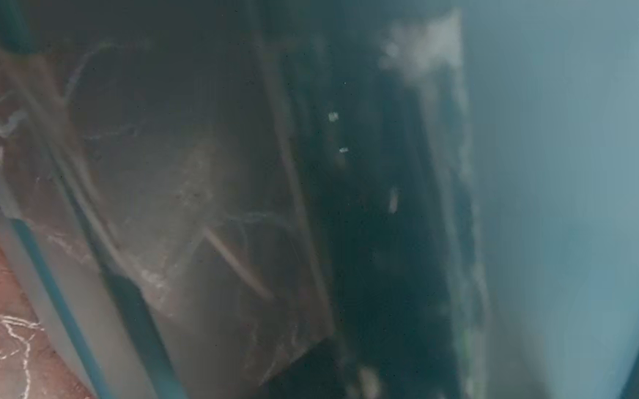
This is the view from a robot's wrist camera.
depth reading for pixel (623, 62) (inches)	3.6
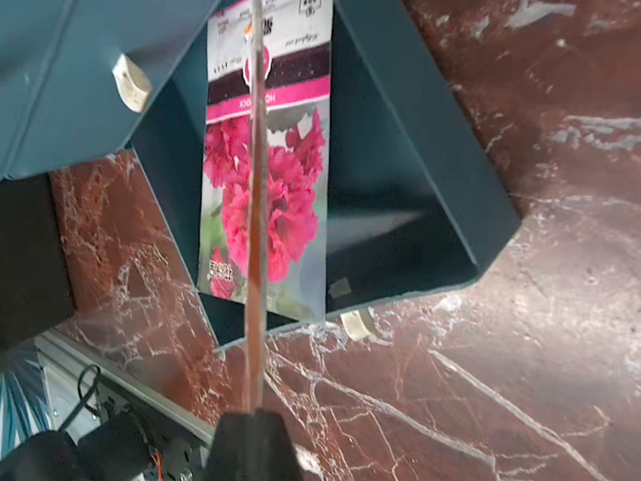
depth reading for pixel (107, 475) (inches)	19.9
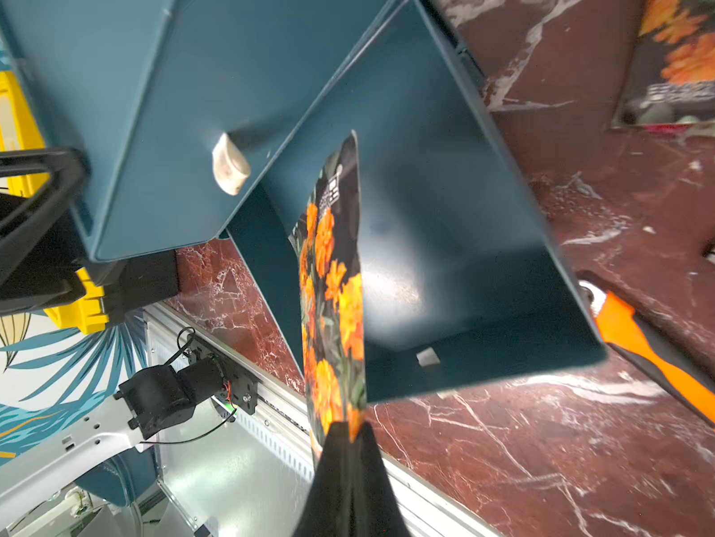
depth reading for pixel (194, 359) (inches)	22.6
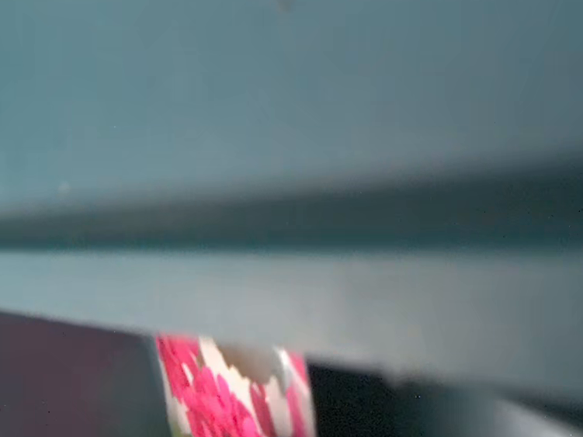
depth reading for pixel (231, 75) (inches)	1.4
